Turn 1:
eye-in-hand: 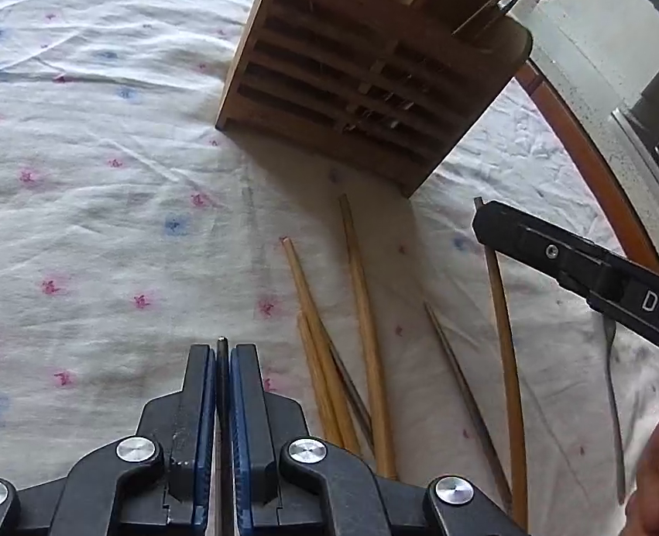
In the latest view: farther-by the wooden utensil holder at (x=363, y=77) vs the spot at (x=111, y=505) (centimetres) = 19.2
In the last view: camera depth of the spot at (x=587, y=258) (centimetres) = 15.5
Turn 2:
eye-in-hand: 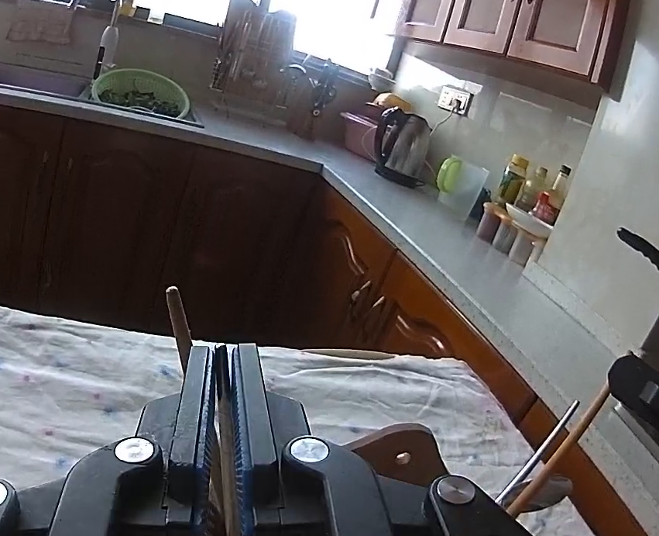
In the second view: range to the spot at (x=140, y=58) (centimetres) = 147.2
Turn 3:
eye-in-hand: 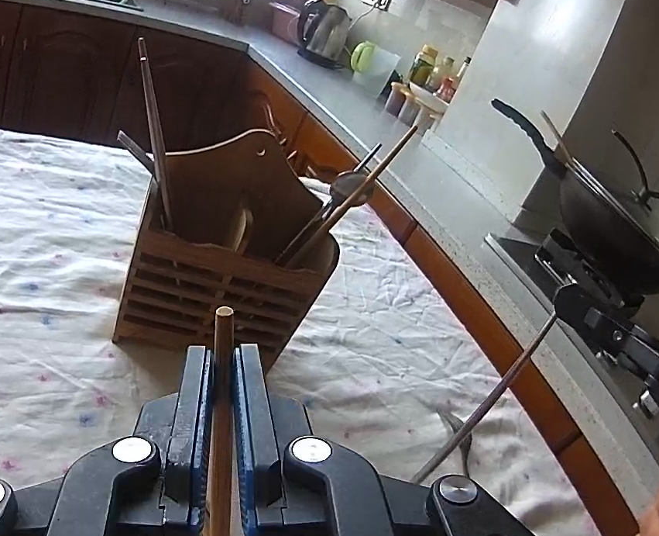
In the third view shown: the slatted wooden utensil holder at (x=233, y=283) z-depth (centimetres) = 35.0
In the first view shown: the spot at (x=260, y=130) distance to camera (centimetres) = 28.5
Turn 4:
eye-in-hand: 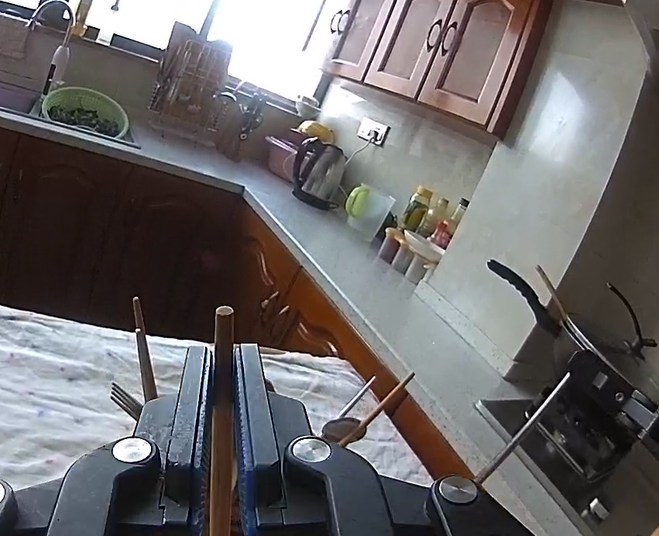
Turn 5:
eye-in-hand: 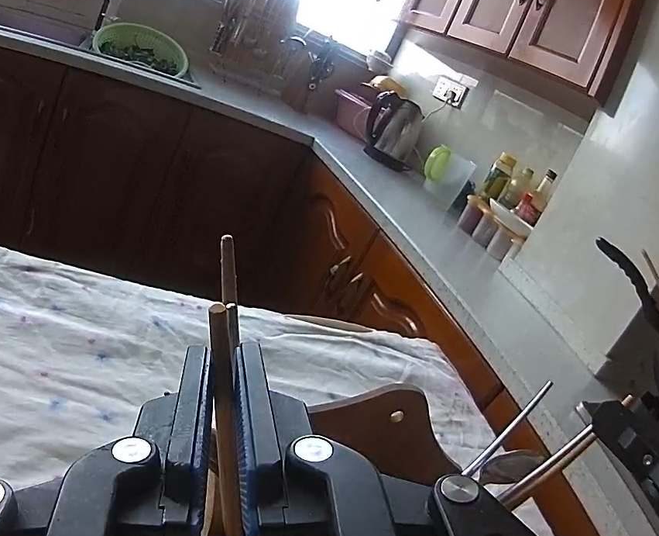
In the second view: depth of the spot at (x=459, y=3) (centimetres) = 126.8
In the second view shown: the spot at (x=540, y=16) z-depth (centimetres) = 100.9
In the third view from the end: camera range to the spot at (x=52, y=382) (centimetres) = 29.9
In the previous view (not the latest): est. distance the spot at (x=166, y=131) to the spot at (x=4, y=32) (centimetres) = 76.3
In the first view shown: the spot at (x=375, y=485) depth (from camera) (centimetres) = 7.0
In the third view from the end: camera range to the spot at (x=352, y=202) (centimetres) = 37.2
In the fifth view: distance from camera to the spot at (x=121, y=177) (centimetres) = 121.0
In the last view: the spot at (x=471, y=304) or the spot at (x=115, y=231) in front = spot at (x=471, y=304)
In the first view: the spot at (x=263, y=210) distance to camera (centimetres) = 25.2
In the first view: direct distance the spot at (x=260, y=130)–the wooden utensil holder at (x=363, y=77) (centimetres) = 7.5
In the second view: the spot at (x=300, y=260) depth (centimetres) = 138.6
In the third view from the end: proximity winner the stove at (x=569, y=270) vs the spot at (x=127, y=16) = stove at (x=569, y=270)
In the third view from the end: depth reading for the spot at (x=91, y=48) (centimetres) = 116.4
